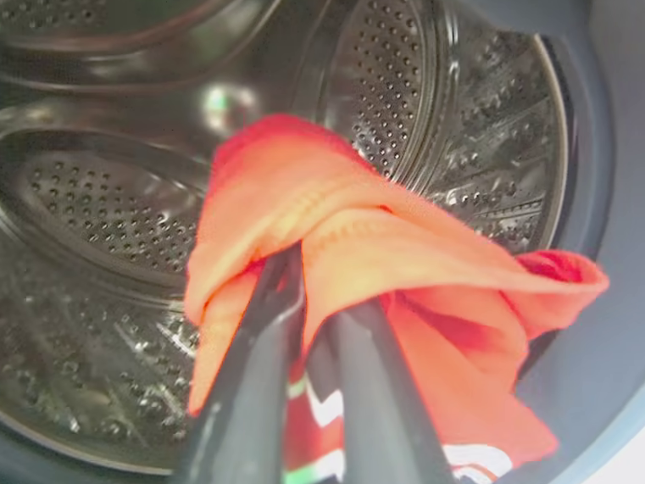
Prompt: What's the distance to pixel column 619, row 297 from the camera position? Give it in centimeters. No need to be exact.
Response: approximately 22 cm

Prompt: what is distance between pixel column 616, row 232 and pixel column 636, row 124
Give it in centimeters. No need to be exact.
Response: approximately 7 cm

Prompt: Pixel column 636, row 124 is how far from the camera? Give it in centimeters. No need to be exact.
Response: approximately 17 cm

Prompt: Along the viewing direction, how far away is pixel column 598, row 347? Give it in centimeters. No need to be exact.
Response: approximately 23 cm

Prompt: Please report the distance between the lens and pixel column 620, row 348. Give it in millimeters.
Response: approximately 220 mm

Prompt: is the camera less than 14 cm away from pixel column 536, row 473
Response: nope

